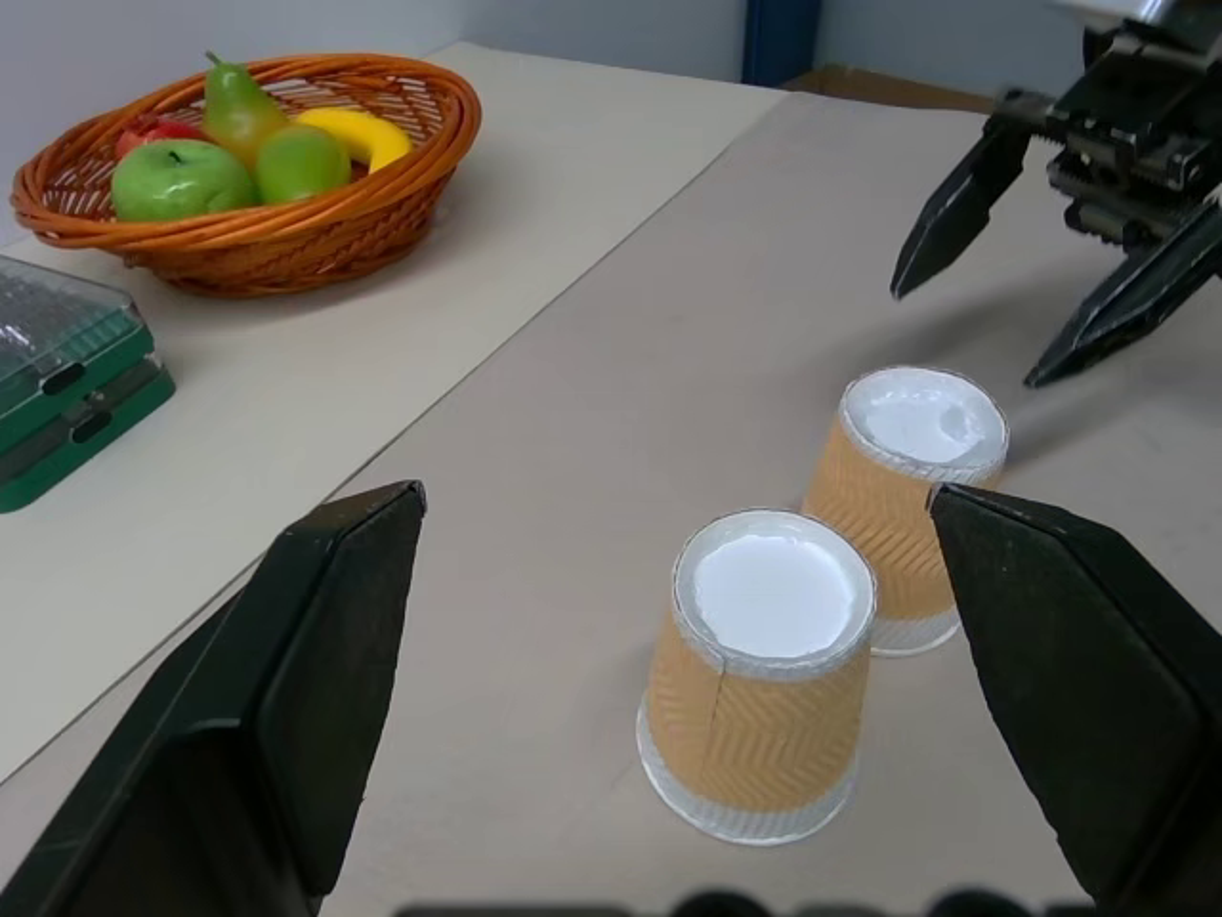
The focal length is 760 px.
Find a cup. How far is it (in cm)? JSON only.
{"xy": [749, 721], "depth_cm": 18.8}
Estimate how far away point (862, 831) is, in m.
0.223
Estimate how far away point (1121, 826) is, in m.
0.067
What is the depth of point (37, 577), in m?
0.311
